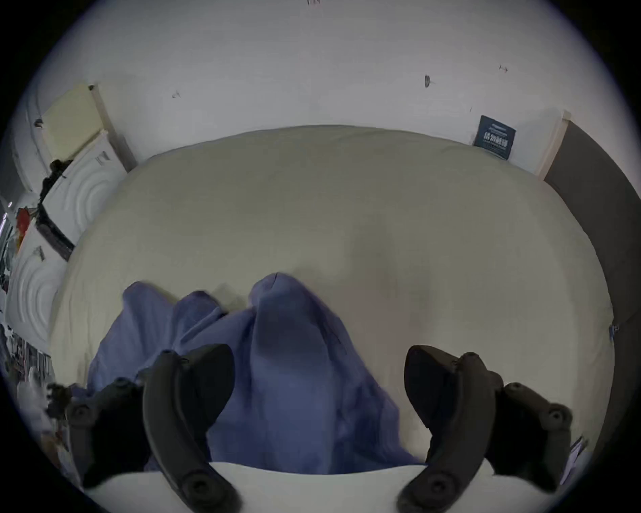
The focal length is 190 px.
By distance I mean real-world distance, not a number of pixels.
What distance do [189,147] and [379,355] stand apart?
3.226ft

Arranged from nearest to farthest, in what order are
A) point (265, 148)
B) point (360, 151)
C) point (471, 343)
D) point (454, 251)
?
point (471, 343) < point (454, 251) < point (360, 151) < point (265, 148)

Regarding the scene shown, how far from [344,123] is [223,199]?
0.493 meters

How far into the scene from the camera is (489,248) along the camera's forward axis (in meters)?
0.220

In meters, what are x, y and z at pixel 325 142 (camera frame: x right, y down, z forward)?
(0.014, -0.298, 0.444)

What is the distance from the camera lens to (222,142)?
0.580 m

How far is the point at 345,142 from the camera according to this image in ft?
1.426

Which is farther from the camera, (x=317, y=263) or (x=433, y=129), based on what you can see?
(x=433, y=129)

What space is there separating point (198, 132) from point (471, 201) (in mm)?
1030

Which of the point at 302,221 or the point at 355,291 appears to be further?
the point at 302,221

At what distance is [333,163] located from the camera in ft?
1.210

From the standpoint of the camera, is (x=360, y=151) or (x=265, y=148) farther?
(x=265, y=148)

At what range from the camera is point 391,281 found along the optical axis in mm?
211

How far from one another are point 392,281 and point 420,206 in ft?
0.490

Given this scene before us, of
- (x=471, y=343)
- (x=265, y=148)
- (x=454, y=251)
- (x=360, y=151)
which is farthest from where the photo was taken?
(x=265, y=148)

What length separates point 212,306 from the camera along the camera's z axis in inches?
8.18

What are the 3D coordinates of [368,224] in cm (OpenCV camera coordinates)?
(6.8, -4.5, 26.3)

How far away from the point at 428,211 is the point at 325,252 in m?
0.181

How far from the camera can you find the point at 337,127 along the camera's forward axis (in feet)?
1.681

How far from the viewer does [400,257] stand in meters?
0.229

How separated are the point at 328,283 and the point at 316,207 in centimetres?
13.2

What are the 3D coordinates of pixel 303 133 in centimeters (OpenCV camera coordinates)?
(-5.1, -36.8, 50.0)

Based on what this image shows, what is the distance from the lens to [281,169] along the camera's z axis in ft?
1.233
